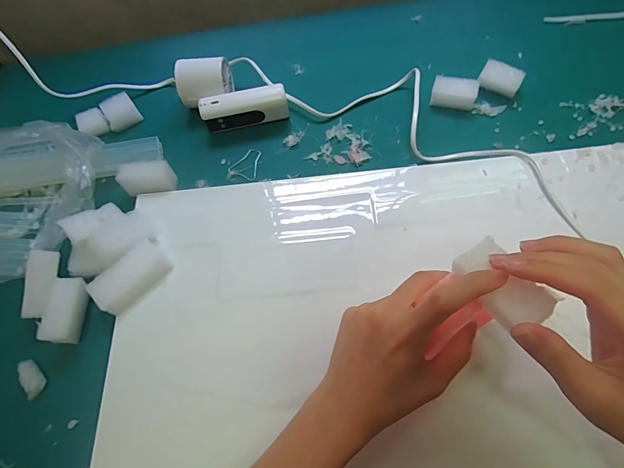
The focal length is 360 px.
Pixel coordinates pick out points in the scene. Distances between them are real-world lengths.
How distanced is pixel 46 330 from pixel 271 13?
591 millimetres

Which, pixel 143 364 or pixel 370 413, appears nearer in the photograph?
pixel 370 413

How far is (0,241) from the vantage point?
0.38 m

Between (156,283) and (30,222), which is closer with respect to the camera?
(156,283)

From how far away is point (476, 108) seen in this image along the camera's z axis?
405 millimetres

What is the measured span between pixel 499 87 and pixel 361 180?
202 mm

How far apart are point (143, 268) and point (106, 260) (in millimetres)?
36

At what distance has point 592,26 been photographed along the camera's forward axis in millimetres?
443

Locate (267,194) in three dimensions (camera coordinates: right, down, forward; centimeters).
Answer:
(-4.6, -4.1, 37.1)

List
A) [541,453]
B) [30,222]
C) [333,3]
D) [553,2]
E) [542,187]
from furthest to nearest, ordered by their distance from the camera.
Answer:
[333,3], [553,2], [30,222], [542,187], [541,453]

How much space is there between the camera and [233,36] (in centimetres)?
51.9

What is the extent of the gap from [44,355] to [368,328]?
0.979 ft

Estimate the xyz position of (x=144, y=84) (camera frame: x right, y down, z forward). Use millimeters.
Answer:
(-211, -189, 461)

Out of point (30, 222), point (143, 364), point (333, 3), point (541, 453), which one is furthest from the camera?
point (333, 3)

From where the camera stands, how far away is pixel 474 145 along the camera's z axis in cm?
38.4

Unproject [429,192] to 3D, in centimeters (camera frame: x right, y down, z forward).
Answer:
(12.1, -4.2, 35.6)

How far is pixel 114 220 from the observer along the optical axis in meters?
0.35

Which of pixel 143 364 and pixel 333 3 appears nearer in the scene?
pixel 143 364

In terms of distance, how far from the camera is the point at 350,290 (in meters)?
0.33

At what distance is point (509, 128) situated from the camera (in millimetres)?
391

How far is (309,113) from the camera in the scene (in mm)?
421

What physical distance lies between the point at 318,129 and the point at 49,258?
0.30 metres

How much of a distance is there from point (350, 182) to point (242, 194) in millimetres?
114
